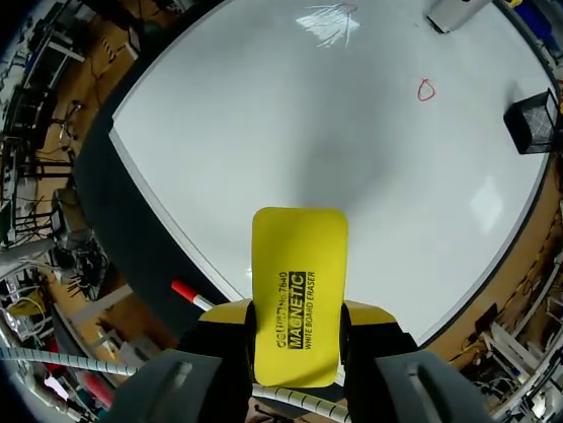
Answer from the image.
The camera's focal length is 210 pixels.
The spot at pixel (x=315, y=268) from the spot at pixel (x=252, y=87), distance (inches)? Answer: ~8.4 inches
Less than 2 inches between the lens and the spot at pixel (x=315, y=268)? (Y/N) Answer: N
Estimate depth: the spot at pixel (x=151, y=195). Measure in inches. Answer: ~9.7 inches
